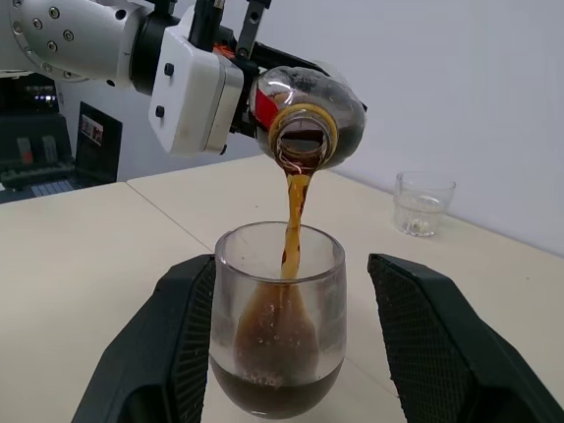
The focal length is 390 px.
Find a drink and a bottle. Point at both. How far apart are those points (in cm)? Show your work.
Drink: at (265, 398), depth ≈ 16.5 cm
Bottle: at (310, 116), depth ≈ 16.7 cm
Offset in the image plane ≈ 12.2 cm
Depth offset = 16.7 − 16.5 = 0.2 cm
Straight-line distance = √(offset in the image plane² + depth offset²) = √(12.2² + 0.2²) = 12.2 cm
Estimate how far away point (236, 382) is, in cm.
16.6
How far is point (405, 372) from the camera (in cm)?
7.8
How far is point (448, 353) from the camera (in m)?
0.064
